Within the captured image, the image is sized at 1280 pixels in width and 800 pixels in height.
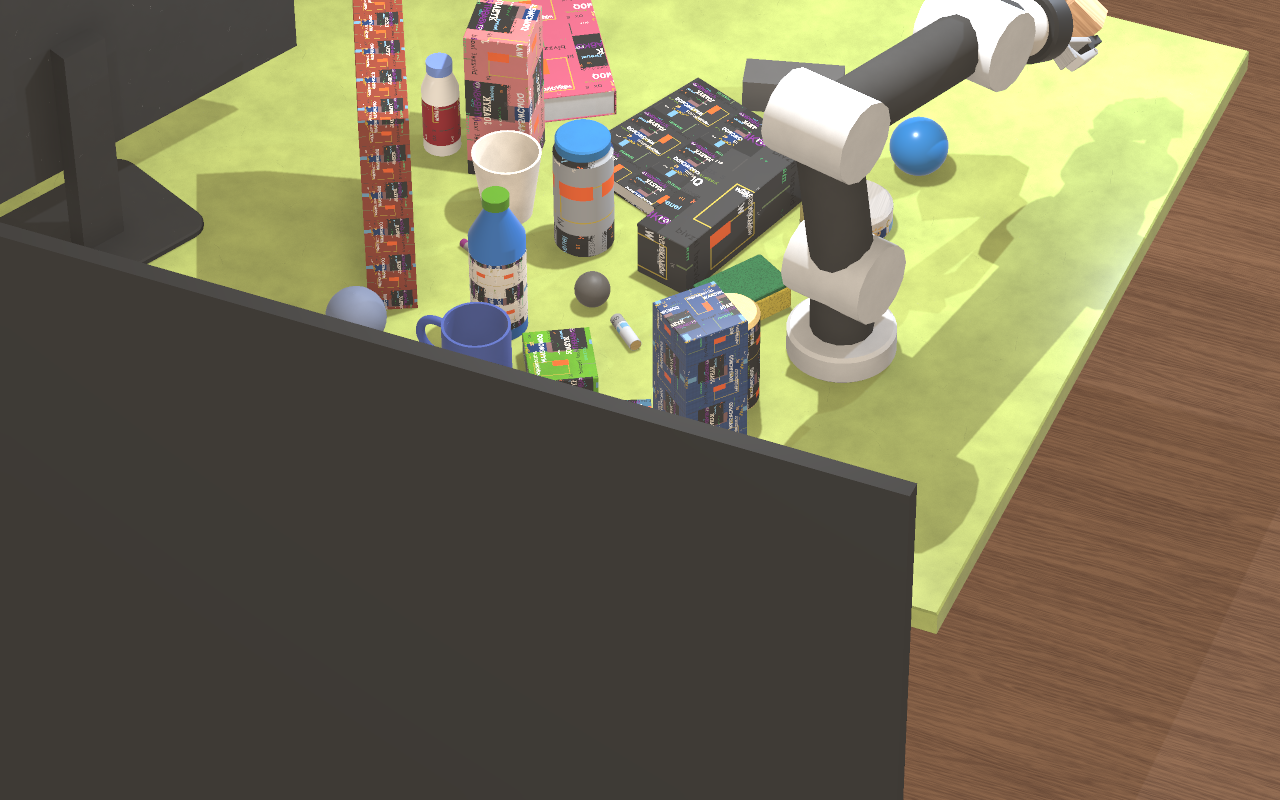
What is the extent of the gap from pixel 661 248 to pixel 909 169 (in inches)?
12.90

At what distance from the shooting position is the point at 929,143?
5381 mm

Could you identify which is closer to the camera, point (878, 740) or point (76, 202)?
point (878, 740)

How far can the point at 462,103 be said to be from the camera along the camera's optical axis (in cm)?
553.0

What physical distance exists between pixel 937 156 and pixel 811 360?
0.364 metres

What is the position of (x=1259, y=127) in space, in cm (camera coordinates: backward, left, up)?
(-664.9, -85.9, 37.8)

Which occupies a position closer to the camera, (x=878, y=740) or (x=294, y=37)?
(x=878, y=740)

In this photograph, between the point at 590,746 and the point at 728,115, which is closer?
the point at 590,746

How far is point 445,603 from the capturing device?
4.997 metres

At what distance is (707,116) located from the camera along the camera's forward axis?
5.480 m

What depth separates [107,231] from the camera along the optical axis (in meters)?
5.327

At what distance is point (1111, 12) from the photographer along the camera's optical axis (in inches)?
269.57

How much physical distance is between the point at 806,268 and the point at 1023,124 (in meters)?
0.505

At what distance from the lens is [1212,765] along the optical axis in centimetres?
573.8

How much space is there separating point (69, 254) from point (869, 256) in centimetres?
84.4

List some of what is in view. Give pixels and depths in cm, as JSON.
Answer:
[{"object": "bottle", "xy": [440, 107], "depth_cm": 541.1}]

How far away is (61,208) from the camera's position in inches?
211.68

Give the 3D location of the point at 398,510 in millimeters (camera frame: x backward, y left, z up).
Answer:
(-4936, 248, -114)
